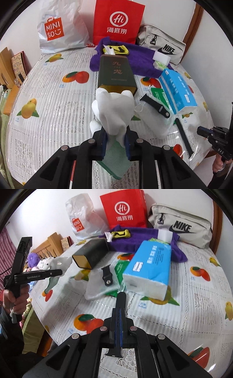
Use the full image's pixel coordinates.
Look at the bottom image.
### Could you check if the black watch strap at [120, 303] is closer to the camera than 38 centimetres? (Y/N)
Y

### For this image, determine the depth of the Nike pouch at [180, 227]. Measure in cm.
Its depth is about 26.3 centimetres.

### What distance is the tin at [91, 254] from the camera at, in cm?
Close to 26.0 centimetres.

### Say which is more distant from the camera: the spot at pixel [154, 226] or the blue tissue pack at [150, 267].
It would be the spot at pixel [154, 226].

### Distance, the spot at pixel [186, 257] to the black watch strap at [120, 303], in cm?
26.4 centimetres

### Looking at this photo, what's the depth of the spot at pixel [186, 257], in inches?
Its depth is about 8.8 inches.

